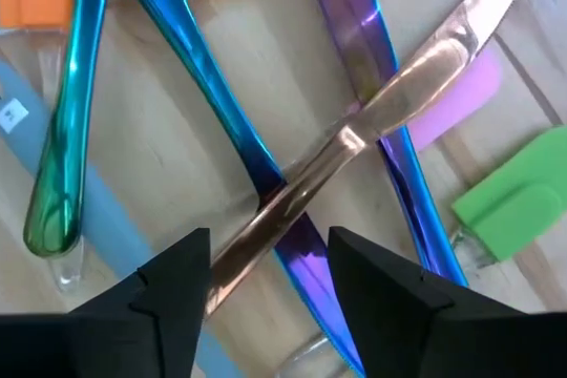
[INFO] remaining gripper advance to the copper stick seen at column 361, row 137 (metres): 0.038
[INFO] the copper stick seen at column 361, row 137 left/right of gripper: right
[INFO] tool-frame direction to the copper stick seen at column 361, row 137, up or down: up
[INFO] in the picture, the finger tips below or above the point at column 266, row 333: above
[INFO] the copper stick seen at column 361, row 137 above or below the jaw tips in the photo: above
